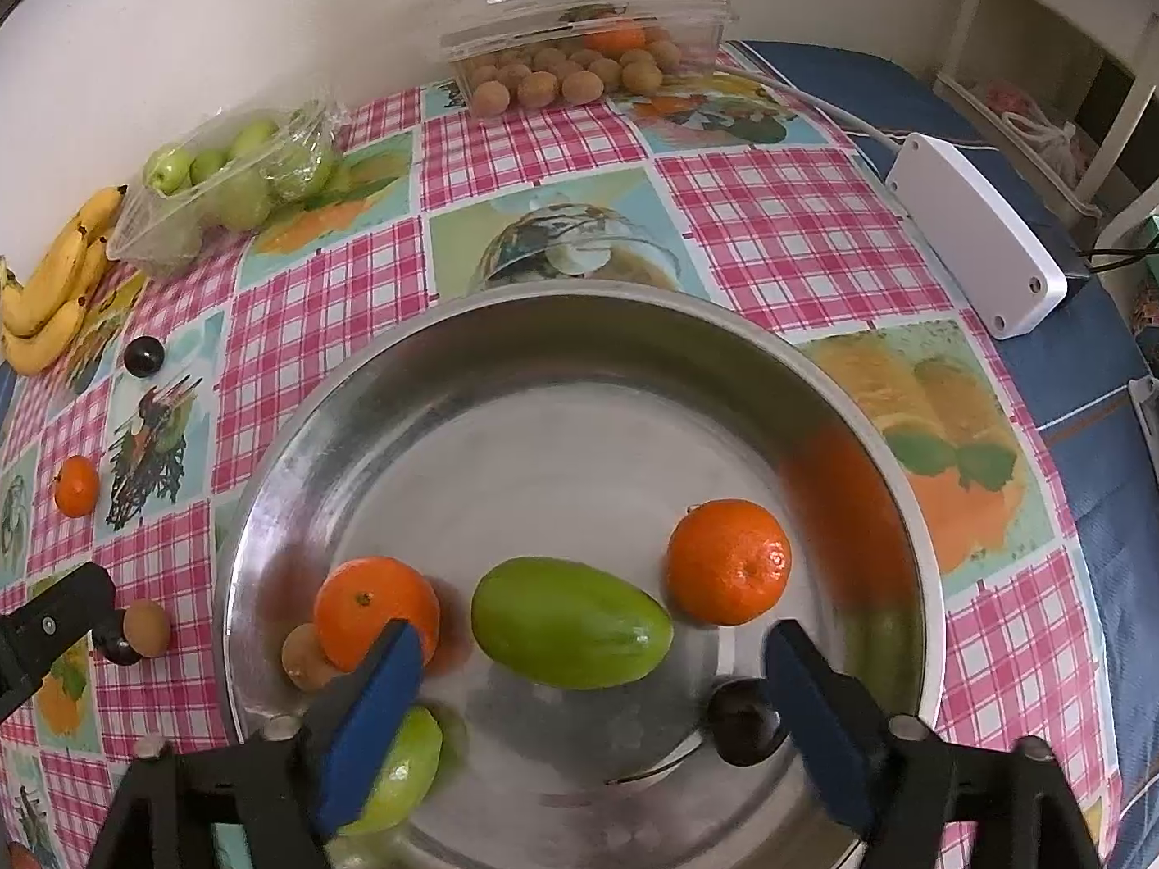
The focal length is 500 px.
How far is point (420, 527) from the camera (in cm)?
17.4
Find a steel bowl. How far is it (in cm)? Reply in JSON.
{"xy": [525, 418], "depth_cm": 18.2}
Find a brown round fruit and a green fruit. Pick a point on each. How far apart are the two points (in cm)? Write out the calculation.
Brown round fruit: at (639, 77), depth ≈ 24.1 cm
Green fruit: at (566, 625), depth ≈ 12.9 cm
Offset in the image plane ≈ 30.3 cm
Depth offset = 24.1 - 12.9 = 11.2 cm
Straight-line distance = √(offset in the image plane² + depth offset²) = √(30.3² + 11.2²) = 32.3 cm
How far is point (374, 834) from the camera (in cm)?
13.2
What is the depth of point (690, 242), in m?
0.206
